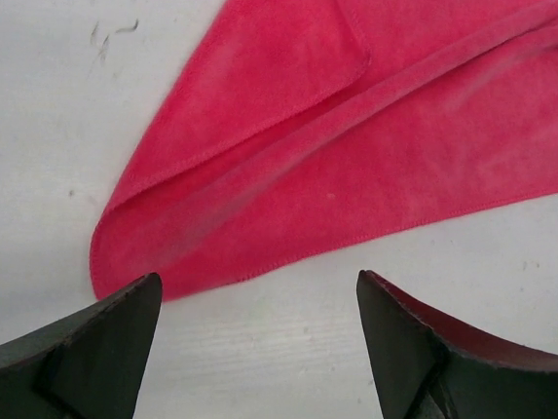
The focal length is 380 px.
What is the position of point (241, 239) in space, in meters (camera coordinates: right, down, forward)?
(-0.024, 0.020, 0.251)

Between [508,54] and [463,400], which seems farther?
[508,54]

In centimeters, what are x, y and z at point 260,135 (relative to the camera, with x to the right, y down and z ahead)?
(-1.2, -4.9, 25.6)

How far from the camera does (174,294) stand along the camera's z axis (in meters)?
0.237

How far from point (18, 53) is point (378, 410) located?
334 millimetres

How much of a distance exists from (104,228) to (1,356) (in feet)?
0.515

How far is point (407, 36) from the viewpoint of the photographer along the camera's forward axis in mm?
297

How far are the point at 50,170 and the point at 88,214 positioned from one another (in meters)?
0.034

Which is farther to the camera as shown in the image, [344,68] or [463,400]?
[344,68]

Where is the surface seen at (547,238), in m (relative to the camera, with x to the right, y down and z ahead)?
(0.238, 0.025, 0.331)

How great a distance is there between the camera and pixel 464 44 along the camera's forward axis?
0.965 feet

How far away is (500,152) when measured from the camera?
318 millimetres

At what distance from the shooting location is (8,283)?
0.214m

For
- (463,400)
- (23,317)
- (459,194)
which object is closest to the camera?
(463,400)

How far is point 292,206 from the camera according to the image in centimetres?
26.2

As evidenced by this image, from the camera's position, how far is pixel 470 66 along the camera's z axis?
1.009 feet

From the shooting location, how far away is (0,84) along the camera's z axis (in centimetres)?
21.8

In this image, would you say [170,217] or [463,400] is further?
[170,217]

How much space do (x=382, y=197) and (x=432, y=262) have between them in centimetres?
6.8

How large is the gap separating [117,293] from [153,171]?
0.421 ft

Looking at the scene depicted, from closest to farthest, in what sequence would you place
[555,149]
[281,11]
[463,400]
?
[463,400] → [281,11] → [555,149]

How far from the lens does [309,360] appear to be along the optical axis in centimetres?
26.3

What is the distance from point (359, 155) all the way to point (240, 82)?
0.327 ft
